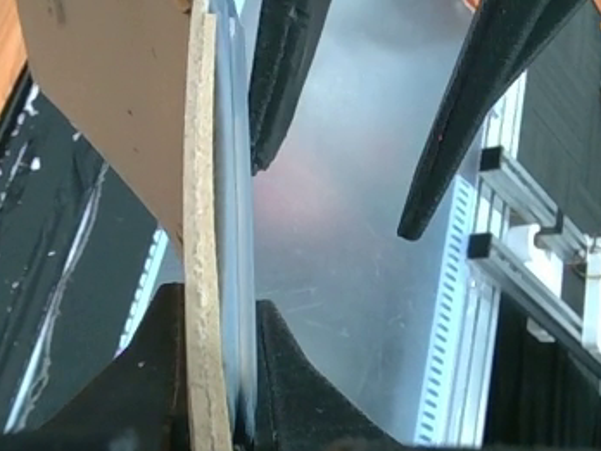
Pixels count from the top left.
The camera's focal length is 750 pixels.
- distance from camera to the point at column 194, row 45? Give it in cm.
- approx. 9.2 cm
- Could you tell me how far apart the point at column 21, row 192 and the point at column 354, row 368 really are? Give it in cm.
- approx. 34.2 cm
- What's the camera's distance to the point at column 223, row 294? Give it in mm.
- approx. 81 mm
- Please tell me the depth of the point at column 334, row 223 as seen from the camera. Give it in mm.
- approx. 651 mm
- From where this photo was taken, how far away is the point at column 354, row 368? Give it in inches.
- approx. 25.7 in
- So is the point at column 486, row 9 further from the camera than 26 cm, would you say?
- no
